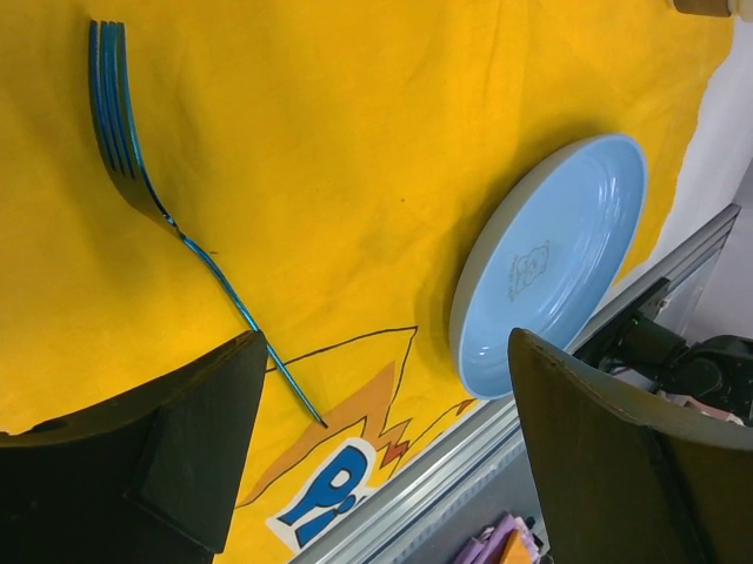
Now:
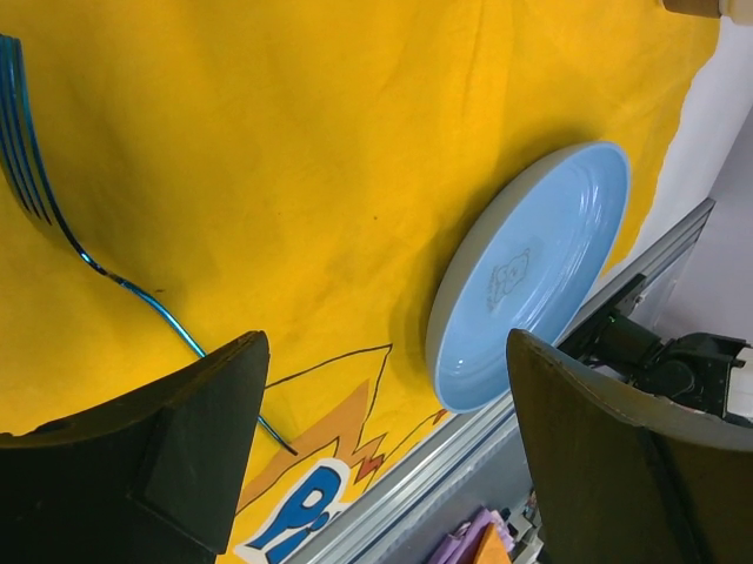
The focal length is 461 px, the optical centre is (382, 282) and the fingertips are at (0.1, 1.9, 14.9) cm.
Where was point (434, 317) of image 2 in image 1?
[456, 303]
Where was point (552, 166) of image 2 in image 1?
[567, 156]
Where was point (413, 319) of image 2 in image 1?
[437, 303]
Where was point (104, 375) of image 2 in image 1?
[164, 326]
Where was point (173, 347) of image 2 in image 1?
[222, 306]
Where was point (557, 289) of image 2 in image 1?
[577, 284]
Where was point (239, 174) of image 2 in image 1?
[285, 150]
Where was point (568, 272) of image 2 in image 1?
[589, 267]
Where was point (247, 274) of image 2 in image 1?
[288, 244]
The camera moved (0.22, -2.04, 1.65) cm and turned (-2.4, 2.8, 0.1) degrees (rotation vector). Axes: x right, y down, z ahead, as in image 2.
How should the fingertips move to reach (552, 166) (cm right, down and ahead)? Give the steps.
Same point in image 1: (567, 156)
Lens distortion: small
Corrected for the turn = (567, 156) rotated by (2.4, -2.8, -0.1) degrees = (543, 137)
Shift in y = 137 − 166 = -29 px
Pixels from centre = 137 − 282 = -145 px
Depth = (focal length × move down − pixels from centre × move ahead) / shift = (461 × (-2.04) − (-145) × 1.65) / (-29) = (-940.44 − (-239.25)) / (-29) = -701.19 / (-29) = 24.2 cm
Right of the camera = (x − centre x) × depth / focal length = (552 − 382) × 24.2 / 461 = 8.9 cm
Down from the camera = (y − centre y) × depth / focal length = (166 − 282) × 24.2 / 461 = -6.1 cm
Offset = (right, down, depth) − fingertips = (8.9, -6.1, 24.2) − (0.1, 1.9, 14.9) = (8.8, -8.0, 9.3) cm
Is that point where the fingertips would close? no
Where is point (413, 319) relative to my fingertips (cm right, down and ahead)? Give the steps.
Same point in image 1: (437, 303)
Lens distortion: small
Corrected for the turn = (437, 303) rotated by (2.4, -2.8, -0.1) degrees = (414, 284)
Shift in y = 284 − 319 = -35 px
Pixels from centre = 284 − 282 = 2 px
Depth = (focal length × move down − pixels from centre × move ahead) / shift = (461 × (-2.04) − 2 × 1.65) / (-35) = (-940.44 − 3.3) / (-35) = -943.74 / (-35) = 27.0 cm
Right of the camera = (x − centre x) × depth / focal length = (413 − 382) × 27.0 / 461 = 1.8 cm
Down from the camera = (y − centre y) × depth / focal length = (319 − 282) × 27.0 / 461 = 2.2 cm
Offset = (right, down, depth) − fingertips = (1.8, 2.2, 27.0) − (0.1, 1.9, 14.9) = (1.7, 0.3, 12.1) cm
Is that point where the fingertips would close? no
